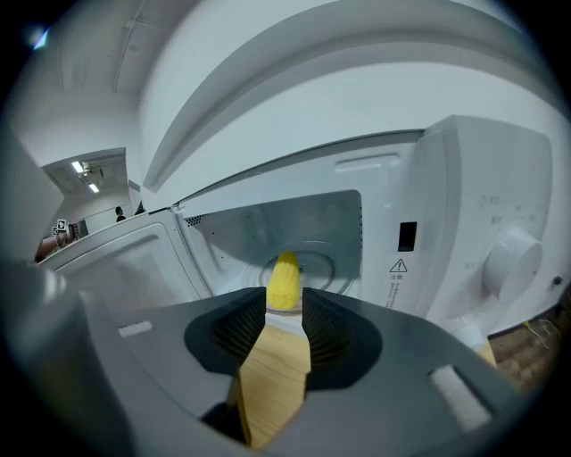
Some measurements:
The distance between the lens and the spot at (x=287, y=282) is 20 cm.
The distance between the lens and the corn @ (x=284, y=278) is 21 cm.
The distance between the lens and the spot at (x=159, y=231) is 19 cm.
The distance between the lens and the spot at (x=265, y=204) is 44 cm.
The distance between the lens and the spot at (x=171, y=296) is 20 cm.
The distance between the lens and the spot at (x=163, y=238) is 19 cm.
